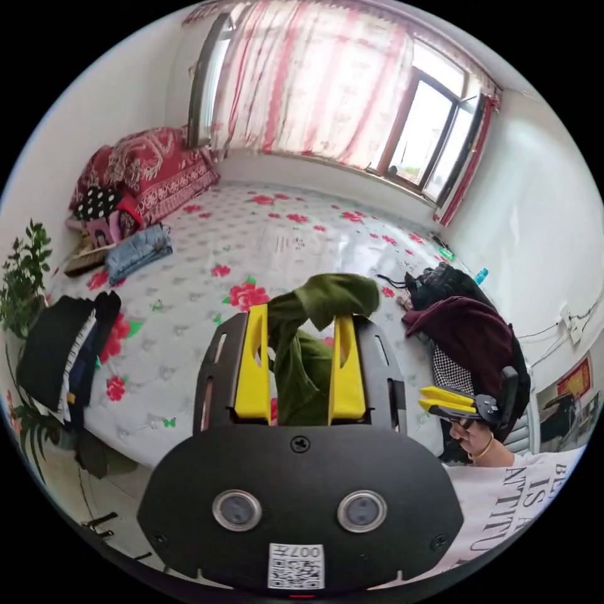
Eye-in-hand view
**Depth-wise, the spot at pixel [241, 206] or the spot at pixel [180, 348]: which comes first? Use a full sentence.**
Of the spot at pixel [241, 206] and the spot at pixel [180, 348], the lower depth value goes to the spot at pixel [180, 348].

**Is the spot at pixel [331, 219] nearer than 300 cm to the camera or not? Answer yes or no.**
Yes.

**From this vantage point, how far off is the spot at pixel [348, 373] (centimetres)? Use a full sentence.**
The range from the camera to the spot at pixel [348, 373] is 7.5 cm.

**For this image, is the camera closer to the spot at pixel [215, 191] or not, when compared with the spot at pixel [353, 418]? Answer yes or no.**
No.

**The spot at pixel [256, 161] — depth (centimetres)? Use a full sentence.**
Seen from the camera, the spot at pixel [256, 161] lies at a depth of 133.9 cm.

